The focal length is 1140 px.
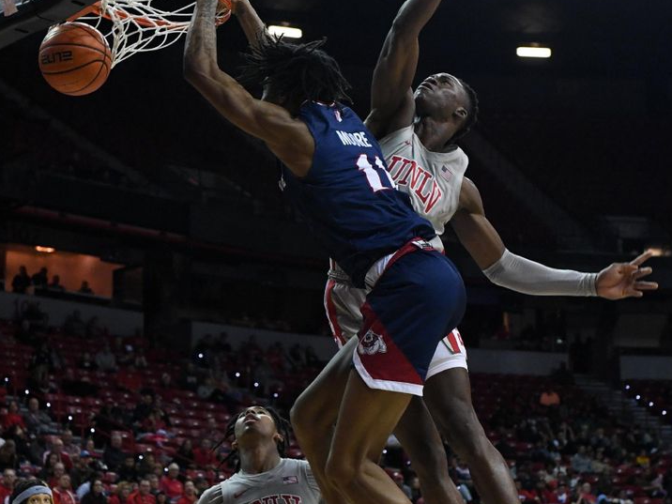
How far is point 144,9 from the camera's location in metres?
5.83

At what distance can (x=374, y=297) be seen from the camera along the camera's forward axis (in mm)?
3890

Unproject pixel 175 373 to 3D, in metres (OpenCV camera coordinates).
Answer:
(-2.93, 2.22, 20.85)

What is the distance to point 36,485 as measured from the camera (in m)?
5.51

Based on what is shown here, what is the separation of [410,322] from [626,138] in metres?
24.9

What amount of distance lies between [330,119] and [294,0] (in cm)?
2145

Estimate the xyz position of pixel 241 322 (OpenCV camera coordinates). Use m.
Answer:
(-2.09, 1.56, 25.22)

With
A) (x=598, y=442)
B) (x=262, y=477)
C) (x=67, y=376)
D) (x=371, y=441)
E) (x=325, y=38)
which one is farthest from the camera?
(x=598, y=442)

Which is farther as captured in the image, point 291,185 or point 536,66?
point 536,66

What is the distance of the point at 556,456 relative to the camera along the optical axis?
2071 cm

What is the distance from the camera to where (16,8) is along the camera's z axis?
4.94 m

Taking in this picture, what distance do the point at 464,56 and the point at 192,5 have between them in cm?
2217

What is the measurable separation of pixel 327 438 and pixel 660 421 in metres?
22.2

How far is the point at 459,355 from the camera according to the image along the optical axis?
4487mm

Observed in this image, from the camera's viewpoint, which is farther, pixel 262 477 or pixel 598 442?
pixel 598 442

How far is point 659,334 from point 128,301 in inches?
526

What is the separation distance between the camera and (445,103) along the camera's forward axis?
4.84m

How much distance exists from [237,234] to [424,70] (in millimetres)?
6610

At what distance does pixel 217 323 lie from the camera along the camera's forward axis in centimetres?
2423

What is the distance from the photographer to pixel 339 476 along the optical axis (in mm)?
3803

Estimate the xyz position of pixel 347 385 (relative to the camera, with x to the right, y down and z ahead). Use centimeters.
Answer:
(4, 45, 384)

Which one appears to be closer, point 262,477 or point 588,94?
point 262,477

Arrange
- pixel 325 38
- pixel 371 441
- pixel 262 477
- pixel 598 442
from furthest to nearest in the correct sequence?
1. pixel 598 442
2. pixel 262 477
3. pixel 325 38
4. pixel 371 441
